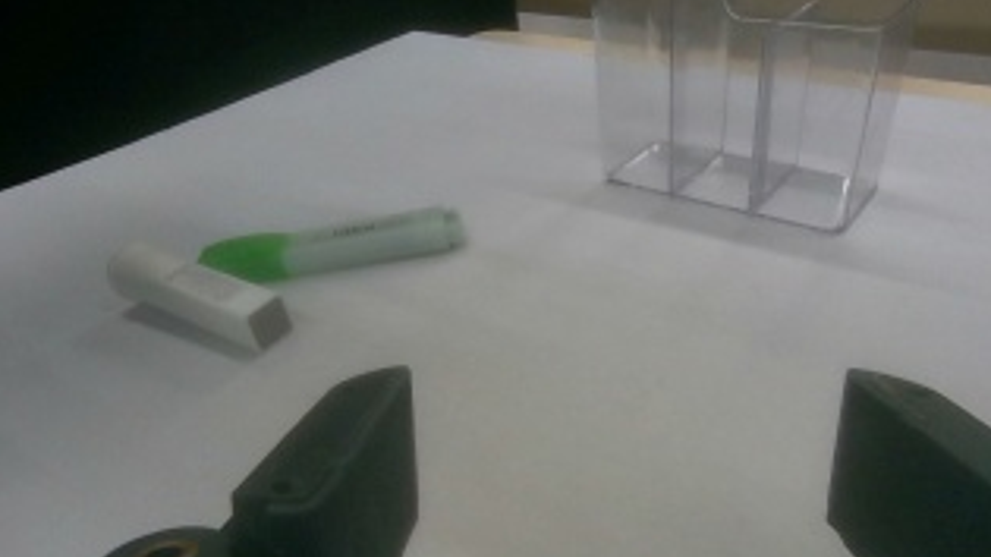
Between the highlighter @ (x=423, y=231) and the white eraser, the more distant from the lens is the highlighter.
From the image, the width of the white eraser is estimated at 2.3 centimetres.
